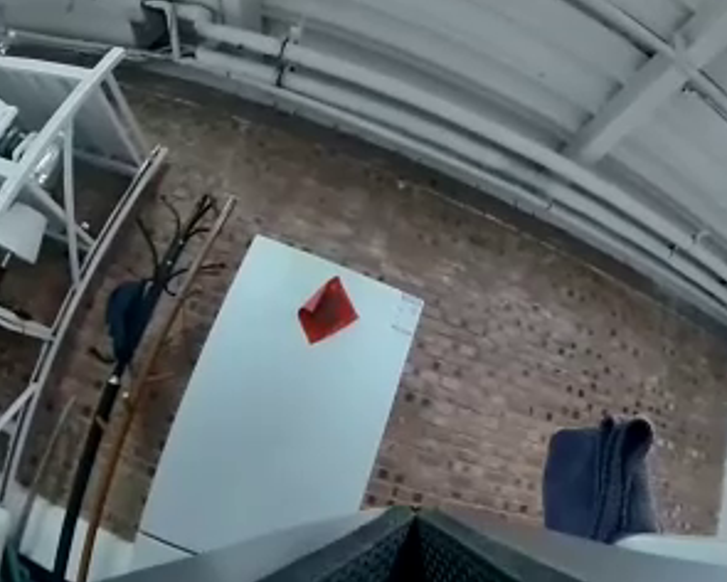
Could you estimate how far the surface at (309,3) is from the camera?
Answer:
1.7 m.
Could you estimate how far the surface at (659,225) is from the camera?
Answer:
1.6 m.
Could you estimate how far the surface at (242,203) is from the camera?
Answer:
1.8 m.
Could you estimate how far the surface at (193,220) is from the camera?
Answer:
1.4 m.
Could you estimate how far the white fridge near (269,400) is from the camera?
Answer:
0.9 m.
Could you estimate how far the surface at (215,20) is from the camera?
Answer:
1.6 m.
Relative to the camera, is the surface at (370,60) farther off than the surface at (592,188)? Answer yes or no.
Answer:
Yes.
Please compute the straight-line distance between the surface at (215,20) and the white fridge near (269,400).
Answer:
1.8 m.
